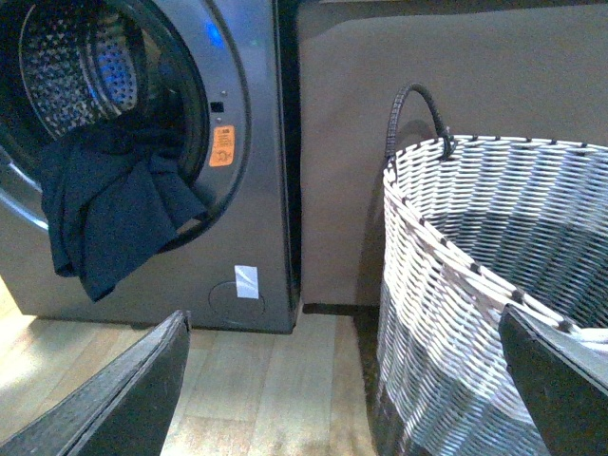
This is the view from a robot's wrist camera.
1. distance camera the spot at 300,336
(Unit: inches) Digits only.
26.1
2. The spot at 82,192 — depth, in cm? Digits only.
52.1
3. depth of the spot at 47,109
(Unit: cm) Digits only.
63.5
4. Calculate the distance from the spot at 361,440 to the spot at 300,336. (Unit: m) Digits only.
0.187
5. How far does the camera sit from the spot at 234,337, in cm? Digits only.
66.8
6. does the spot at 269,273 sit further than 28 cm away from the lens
yes
